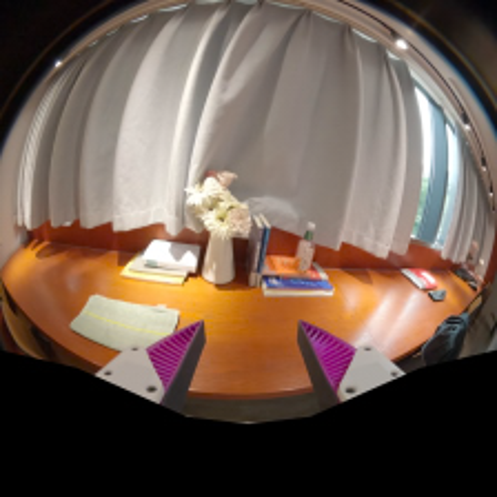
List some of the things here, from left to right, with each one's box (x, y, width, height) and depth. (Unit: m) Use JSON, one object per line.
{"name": "grey cloth", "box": [71, 295, 109, 56], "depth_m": 0.440}
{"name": "yellow notebook", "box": [120, 260, 66, 24], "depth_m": 0.667}
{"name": "white notebook", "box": [142, 240, 58, 33], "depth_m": 0.745}
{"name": "white vase", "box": [202, 235, 33, 49], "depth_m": 0.709}
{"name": "red book", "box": [262, 255, 66, 25], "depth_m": 0.810}
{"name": "blue book", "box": [264, 277, 69, 14], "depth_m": 0.733}
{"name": "clear spray bottle", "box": [295, 222, 20, 49], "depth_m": 0.741}

